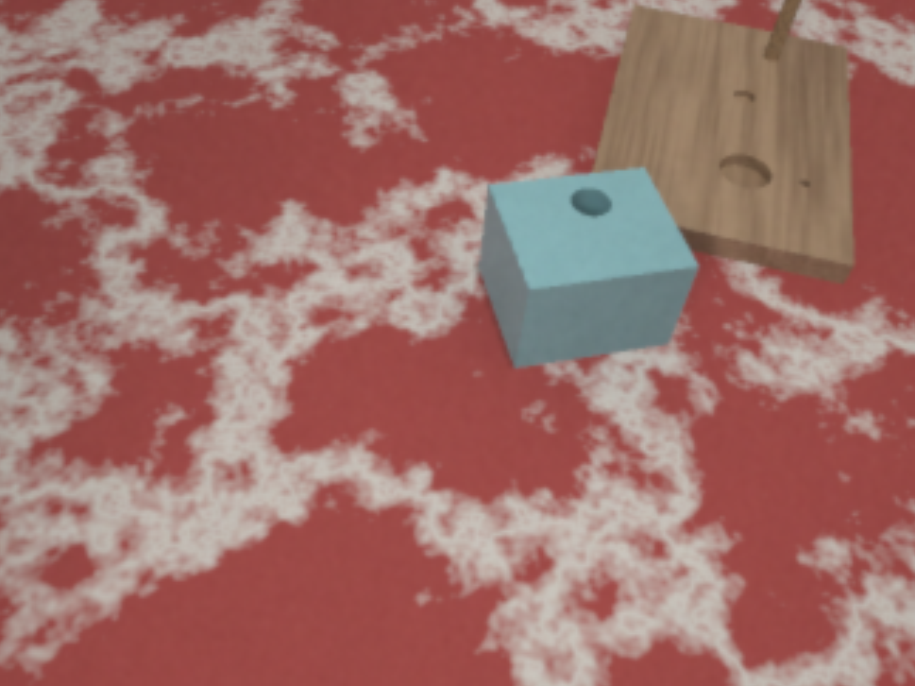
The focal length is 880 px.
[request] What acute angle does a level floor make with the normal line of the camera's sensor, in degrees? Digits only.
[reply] 50
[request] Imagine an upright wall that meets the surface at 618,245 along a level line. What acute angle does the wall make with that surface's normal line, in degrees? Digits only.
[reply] 0
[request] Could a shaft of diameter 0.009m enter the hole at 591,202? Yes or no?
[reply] Yes.
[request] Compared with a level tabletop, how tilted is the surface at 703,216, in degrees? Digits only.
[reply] 2
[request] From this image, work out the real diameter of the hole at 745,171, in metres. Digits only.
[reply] 0.022
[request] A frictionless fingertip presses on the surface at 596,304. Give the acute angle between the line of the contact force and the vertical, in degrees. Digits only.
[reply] 90
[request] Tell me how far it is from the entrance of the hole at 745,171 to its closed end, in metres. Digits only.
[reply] 0.006
